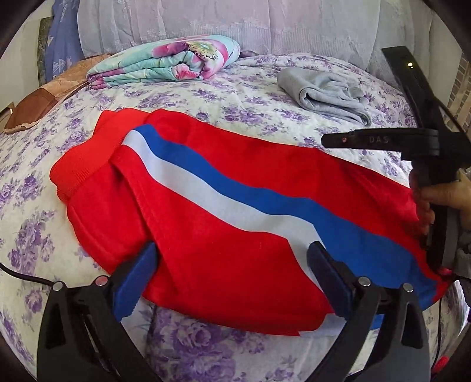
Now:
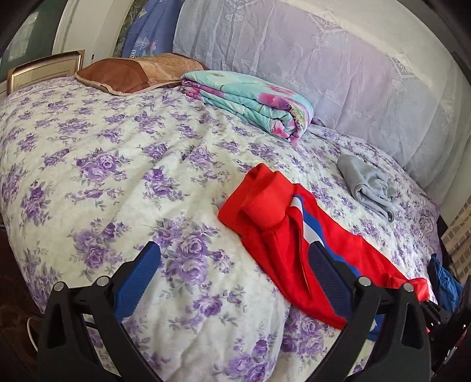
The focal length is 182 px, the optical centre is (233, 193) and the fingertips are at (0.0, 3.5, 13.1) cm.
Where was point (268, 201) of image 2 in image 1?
[78, 153]
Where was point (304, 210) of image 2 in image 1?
[157, 142]
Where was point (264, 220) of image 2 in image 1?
[64, 182]
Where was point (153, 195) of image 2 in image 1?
[22, 203]
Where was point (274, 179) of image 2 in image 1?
[109, 121]
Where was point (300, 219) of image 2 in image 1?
[130, 161]
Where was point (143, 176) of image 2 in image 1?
[17, 189]
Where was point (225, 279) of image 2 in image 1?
[46, 269]
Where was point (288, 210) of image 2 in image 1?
[114, 154]
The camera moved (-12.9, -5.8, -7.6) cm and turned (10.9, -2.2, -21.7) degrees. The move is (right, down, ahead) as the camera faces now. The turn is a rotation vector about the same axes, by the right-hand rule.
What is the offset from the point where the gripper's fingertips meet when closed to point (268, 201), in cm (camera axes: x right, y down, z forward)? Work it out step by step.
Match in image 1: (78, 153)
Lens distortion: too large to triangulate
Depth ~ 17.9 cm
Right of the camera = (x - centre x) * depth / focal length = (268 - 233) * 17.9 / 182 = 3.4 cm
Down from the camera = (y - centre y) * depth / focal length = (201 - 193) * 17.9 / 182 = 0.8 cm
From the fingertips = (right, down, depth) - fingertips = (3.4, 0.8, 17.9) - (0.0, 3.5, 13.1) = (3.4, -2.7, 4.8) cm
Would the fingertips close on that exact spot? no
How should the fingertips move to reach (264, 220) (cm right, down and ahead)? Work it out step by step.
Match in image 1: (64, 182)
Lens distortion: too large to triangulate
Depth ~ 16.5 cm
Right of the camera = (x - centre x) * depth / focal length = (264 - 233) * 16.5 / 182 = 2.8 cm
Down from the camera = (y - centre y) * depth / focal length = (220 - 193) * 16.5 / 182 = 2.4 cm
From the fingertips = (right, down, depth) - fingertips = (2.8, 2.4, 16.5) - (0.0, 3.5, 13.1) = (2.8, -1.1, 3.4) cm
Would the fingertips close on that exact spot? no
